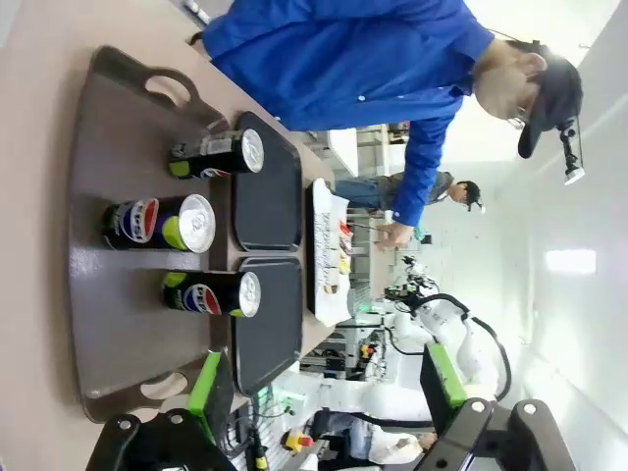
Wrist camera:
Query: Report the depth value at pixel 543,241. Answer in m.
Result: 3.816 m
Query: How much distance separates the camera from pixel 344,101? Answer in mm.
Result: 728 mm
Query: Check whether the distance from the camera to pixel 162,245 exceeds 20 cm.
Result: yes
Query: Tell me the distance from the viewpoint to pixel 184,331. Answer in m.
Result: 0.457 m
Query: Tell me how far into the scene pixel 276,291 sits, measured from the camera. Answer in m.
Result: 0.769 m
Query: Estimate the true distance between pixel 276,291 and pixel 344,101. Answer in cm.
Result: 44.6 cm
